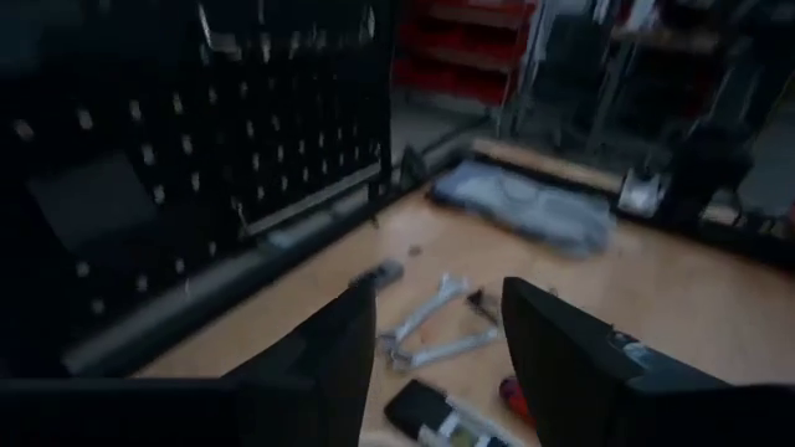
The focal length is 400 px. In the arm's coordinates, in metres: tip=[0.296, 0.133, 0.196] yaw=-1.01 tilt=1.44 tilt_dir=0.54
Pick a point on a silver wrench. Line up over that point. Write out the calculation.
Silver wrench: at (454, 286)
Spot straight below the gripper: below the picture
Offset right in the picture ≈ 0.071 m
Offset up in the picture ≈ 0.273 m
Picture right, in the arm's axes = (cos(yaw), sin(yaw)) = (cos(-1.01), sin(-1.01)) = (0.532, -0.847)
Picture up, in the arm's axes = (-sin(yaw), cos(yaw)) = (0.847, 0.532)
Move = offset right × picture right + offset up × picture up = 0.071 × (0.532, -0.847) + 0.273 × (0.847, 0.532) = (0.269, 0.085) m
Goal = tip + move = (0.296, 0.133) + (0.269, 0.085) = (0.565, 0.218) m
Distance to move = √(0.269² + 0.085²) = 0.282 m
Lined up before moving (within 0.02 m)? 0.282 ≥ 0.02, so no
